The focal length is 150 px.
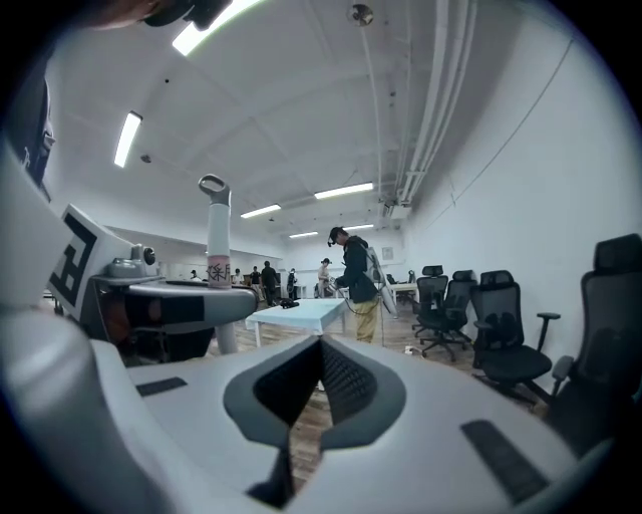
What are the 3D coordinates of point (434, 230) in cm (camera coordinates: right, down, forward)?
(237.8, -64.0, 272.9)

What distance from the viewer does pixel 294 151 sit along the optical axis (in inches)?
104.79

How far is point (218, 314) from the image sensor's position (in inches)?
3.73

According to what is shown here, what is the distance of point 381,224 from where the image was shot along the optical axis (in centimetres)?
575.9

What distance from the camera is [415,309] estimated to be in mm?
2292

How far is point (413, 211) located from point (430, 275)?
8.920ft

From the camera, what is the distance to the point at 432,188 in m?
2.481

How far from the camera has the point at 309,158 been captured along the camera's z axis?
2877 mm

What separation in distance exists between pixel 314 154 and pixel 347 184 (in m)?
1.395

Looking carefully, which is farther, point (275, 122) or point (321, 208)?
point (321, 208)

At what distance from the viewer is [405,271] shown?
563.8cm

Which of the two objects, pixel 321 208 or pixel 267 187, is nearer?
pixel 267 187

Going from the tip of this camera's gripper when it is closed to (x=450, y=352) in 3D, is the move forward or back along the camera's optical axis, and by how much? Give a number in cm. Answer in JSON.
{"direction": "forward", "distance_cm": 119.4}

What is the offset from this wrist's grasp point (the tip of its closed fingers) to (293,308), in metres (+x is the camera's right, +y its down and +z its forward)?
(-0.338, 0.524, 1.643)

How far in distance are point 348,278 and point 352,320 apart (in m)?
2.410

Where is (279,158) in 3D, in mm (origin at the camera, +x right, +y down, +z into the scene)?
(-916, -2196, 2808)

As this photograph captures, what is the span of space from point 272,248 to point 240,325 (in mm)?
3780

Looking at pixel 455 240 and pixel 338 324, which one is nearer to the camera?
pixel 455 240

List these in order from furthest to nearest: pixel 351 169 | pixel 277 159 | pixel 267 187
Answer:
pixel 267 187 > pixel 351 169 > pixel 277 159

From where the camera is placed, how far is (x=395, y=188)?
3489mm

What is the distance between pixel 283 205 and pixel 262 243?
78.95 inches

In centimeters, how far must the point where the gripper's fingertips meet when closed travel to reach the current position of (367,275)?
150.6

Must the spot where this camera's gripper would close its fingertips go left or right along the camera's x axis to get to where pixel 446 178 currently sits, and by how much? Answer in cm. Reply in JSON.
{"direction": "right", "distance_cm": 207.3}

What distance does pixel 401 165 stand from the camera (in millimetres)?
2513

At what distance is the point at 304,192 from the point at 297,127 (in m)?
2.007

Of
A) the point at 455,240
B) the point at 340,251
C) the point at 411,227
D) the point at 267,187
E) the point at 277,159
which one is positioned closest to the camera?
the point at 455,240

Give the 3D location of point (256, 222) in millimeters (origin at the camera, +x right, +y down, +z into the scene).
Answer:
(-2538, -1476, 5454)
